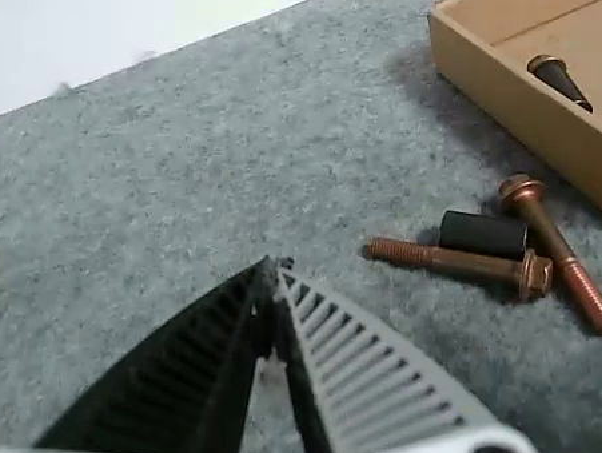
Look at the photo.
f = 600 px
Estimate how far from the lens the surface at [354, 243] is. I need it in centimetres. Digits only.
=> 27.2
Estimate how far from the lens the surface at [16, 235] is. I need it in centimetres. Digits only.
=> 33.0
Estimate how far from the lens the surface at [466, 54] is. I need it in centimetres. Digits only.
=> 30.3
